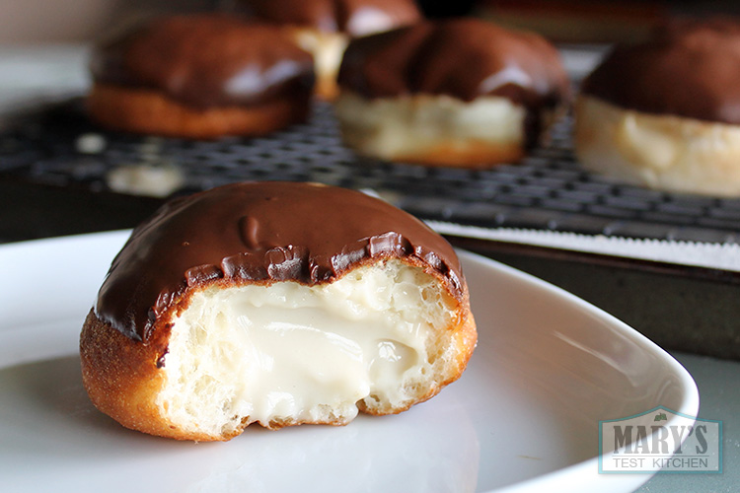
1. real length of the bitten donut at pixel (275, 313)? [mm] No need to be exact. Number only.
82
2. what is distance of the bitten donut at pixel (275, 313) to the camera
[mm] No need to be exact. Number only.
289
